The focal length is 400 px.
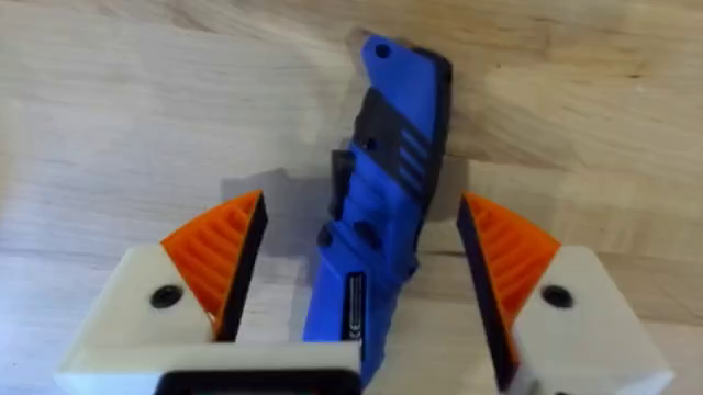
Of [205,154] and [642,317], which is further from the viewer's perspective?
[642,317]

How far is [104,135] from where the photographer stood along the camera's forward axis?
0.21m

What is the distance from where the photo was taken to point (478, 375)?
0.28 metres

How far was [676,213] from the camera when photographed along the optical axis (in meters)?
0.24

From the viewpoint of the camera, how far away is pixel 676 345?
0.907ft

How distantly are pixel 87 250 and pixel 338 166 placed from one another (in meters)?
0.16

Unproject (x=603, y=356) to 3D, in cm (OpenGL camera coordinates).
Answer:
(5.4, -3.6, -8.8)

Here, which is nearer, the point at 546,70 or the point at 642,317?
the point at 546,70

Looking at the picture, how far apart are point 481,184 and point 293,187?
108 millimetres

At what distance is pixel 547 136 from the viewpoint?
0.742 feet

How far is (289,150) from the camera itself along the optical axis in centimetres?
22.0

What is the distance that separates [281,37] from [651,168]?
22.3cm

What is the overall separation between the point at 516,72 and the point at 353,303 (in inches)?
5.86

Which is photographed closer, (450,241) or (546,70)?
(546,70)

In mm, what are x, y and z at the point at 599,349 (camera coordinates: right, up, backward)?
(54, -35, -90)

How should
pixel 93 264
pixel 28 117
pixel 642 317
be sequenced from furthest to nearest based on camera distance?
pixel 642 317
pixel 93 264
pixel 28 117

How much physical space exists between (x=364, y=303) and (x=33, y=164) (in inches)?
7.51

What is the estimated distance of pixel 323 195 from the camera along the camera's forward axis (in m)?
0.23

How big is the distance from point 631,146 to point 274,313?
0.23 meters

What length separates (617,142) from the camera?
23.0cm

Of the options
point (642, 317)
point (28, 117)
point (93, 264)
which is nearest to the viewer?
point (28, 117)

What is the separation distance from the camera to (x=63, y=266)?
9.16 inches

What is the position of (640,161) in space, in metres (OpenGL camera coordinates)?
(0.166, 0.017, -0.234)
